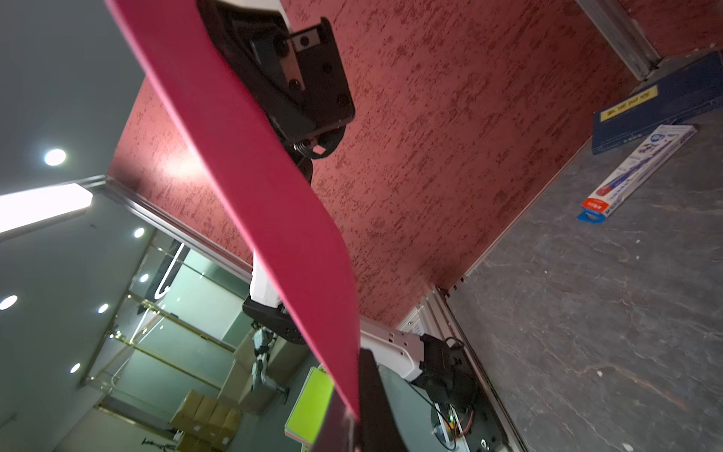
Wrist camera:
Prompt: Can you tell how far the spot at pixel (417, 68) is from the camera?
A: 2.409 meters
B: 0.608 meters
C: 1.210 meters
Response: B: 0.608 meters

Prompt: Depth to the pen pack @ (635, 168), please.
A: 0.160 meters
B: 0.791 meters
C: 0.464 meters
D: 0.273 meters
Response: C: 0.464 meters

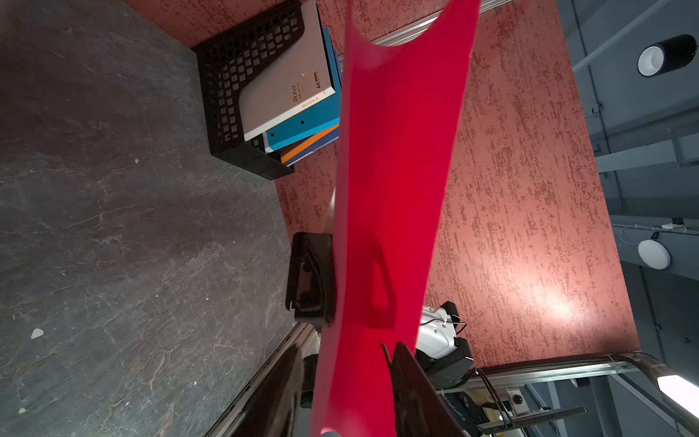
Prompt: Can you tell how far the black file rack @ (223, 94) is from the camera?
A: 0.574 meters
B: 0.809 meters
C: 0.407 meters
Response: A: 0.574 meters

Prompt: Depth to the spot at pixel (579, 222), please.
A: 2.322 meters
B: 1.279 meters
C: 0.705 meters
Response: C: 0.705 meters

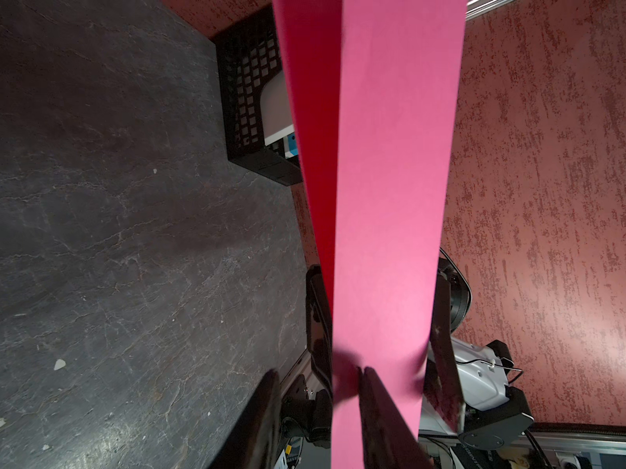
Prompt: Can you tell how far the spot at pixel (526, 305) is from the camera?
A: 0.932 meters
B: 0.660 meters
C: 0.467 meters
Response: B: 0.660 meters

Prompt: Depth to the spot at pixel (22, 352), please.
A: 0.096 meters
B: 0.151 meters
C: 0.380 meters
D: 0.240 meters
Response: D: 0.240 meters

